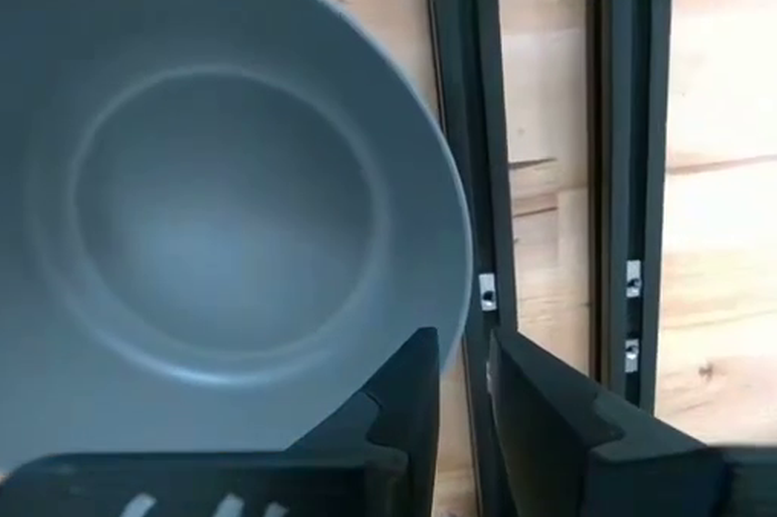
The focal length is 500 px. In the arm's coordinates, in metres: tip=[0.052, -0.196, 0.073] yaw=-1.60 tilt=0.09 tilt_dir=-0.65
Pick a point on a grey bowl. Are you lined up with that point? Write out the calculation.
Grey bowl: pixel (196, 240)
Spot straight below the gripper: (438, 249)
Gap right in the picture ≈ -0.088 m
Gap up in the picture ≈ 0.006 m
Picture right, in the arm's axes = (cos(yaw), sin(yaw)) = (cos(-1.60), sin(-1.60)) = (-0.029, -1.000)
Picture up, in the arm's axes = (-sin(yaw), cos(yaw)) = (1.000, -0.029)
Move = gap right × picture right + gap up × picture up = -0.088 × (-0.029, -1.000) + 0.006 × (1.000, -0.029) = (0.009, 0.088) m
New position = tip + move = (0.052, -0.196) + (0.009, 0.088) = (0.061, -0.108) m
Length of the move = √(0.009² + 0.088²) = 0.088 m
Lined up (within 0.02 m)? 0.088 ≥ 0.02, so no
